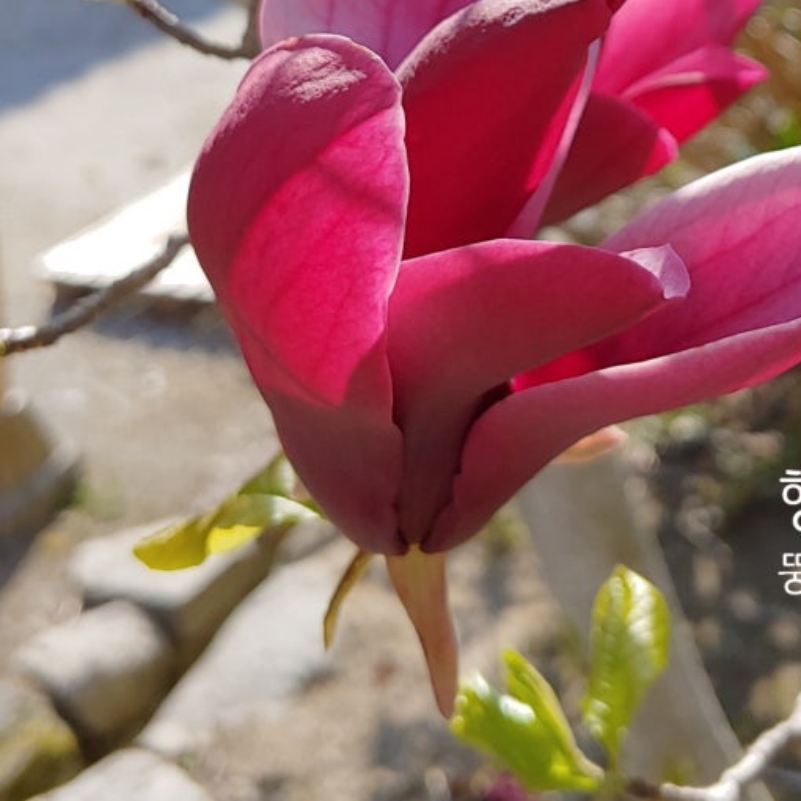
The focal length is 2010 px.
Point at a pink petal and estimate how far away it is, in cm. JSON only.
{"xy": [314, 263], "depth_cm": 25.4}
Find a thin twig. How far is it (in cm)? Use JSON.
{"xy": [182, 30], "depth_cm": 35.0}
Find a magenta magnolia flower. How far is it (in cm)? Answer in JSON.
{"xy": [497, 303], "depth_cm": 25.9}
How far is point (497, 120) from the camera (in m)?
0.269
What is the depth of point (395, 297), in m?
0.263
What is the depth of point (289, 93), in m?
0.252
